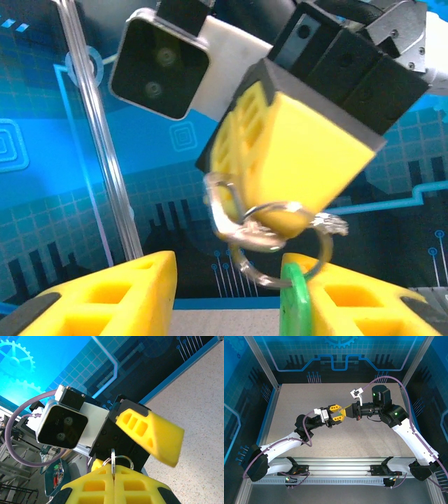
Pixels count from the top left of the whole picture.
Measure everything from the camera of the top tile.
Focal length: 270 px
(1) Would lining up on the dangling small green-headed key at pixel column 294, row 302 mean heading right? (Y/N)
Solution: Y
